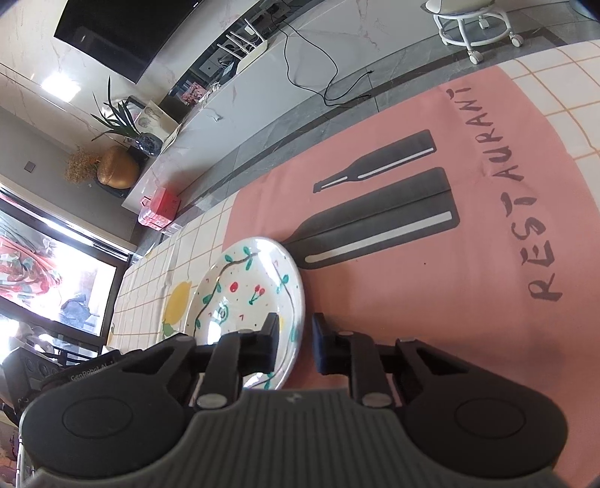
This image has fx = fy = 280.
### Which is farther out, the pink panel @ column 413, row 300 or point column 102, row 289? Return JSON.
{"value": "point column 102, row 289"}

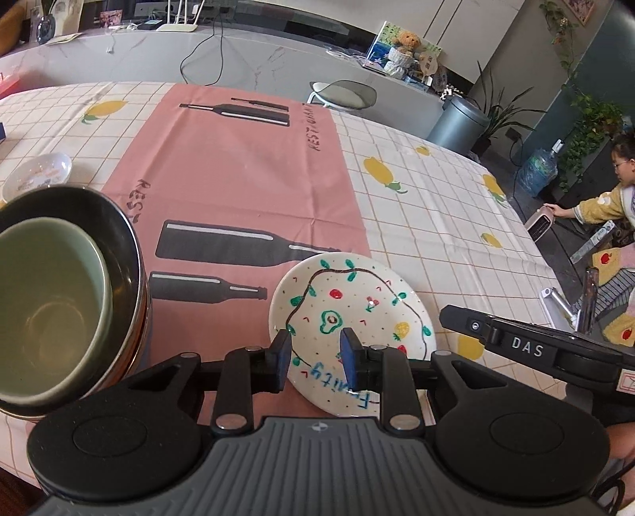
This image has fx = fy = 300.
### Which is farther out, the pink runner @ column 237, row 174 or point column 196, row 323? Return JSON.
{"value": "pink runner @ column 237, row 174"}

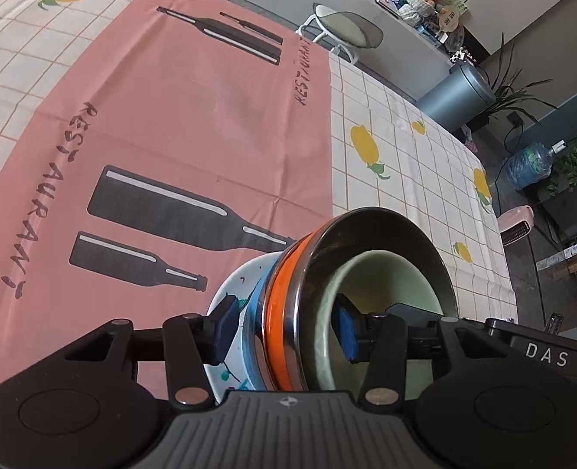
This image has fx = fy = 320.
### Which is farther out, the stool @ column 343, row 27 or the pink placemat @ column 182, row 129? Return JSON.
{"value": "stool"}

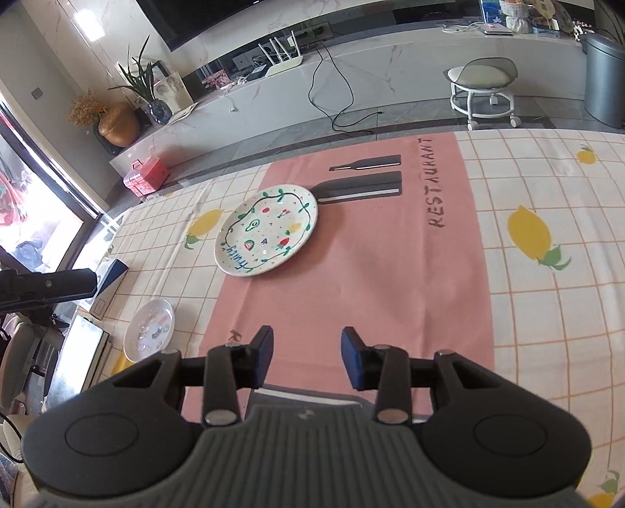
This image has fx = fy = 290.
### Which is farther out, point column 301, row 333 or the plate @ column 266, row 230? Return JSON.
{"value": "plate @ column 266, row 230"}

